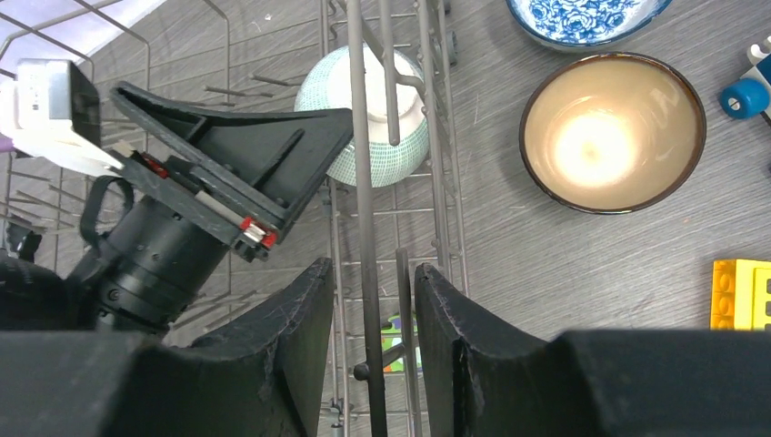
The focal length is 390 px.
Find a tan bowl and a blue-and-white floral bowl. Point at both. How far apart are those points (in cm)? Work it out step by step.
Tan bowl: pixel (614, 123), depth: about 29.8 cm
Blue-and-white floral bowl: pixel (571, 25), depth: about 32.1 cm
Difference in the image plane: about 9.0 cm
Depth difference = 32.1 - 29.8 = 2.3 cm
Straight-line distance = sqrt(difference in the image plane^2 + depth difference^2) = sqrt(9.0^2 + 2.3^2) = 9.3 cm
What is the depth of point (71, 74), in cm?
21.0
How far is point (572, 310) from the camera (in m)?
0.311
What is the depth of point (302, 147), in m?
0.210
